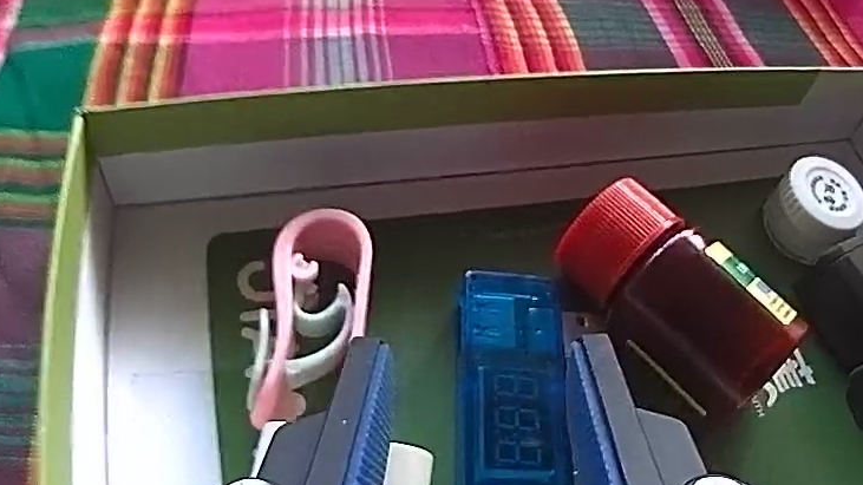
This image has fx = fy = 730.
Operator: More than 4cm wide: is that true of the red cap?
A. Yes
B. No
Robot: B. No
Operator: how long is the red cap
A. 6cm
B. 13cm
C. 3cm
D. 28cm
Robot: C. 3cm
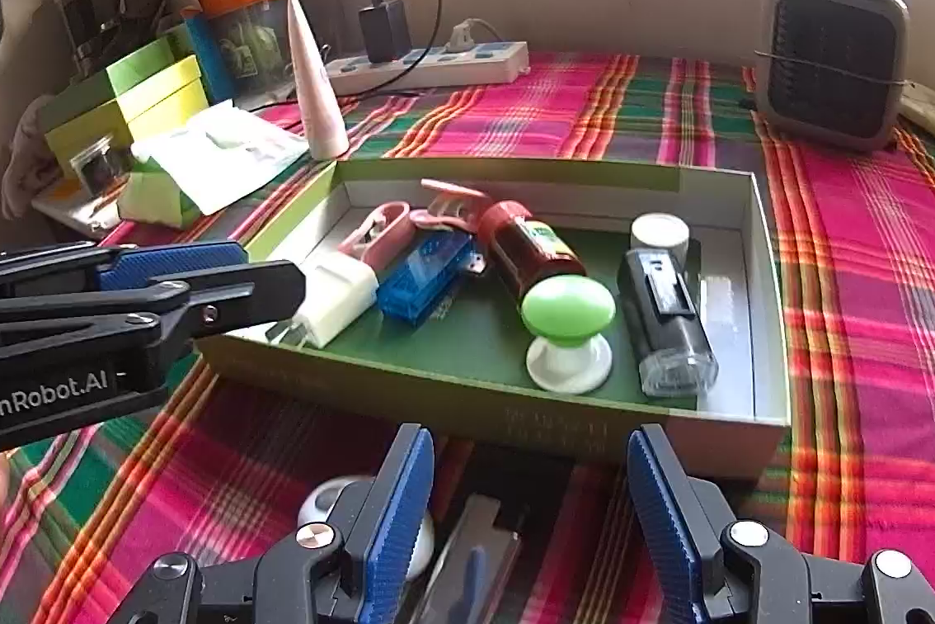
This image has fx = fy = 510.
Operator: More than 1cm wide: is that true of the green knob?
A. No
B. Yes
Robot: B. Yes
